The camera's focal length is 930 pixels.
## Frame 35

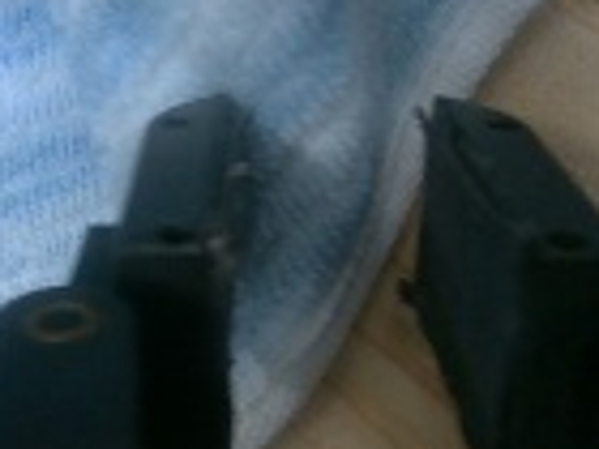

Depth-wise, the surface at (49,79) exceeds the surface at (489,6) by 0.8 in.
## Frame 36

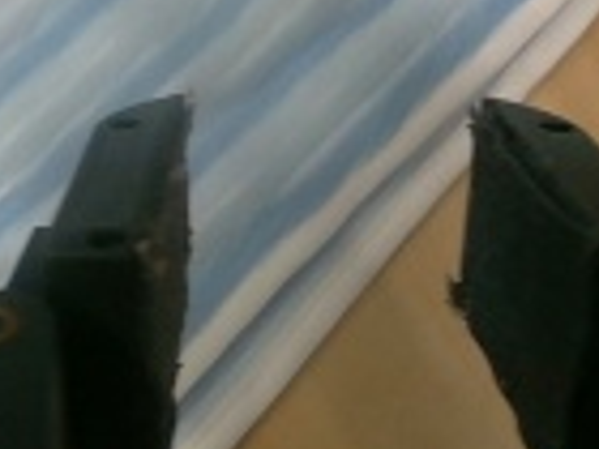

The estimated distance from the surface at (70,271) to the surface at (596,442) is 1.8 in.
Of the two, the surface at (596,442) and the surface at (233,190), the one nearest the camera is the surface at (596,442).
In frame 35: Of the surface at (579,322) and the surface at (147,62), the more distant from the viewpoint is the surface at (147,62).
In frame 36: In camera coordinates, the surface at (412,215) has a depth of 7.2 in.
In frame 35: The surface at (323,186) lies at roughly 3.8 in from the camera.
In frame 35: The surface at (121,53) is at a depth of 4.1 in.
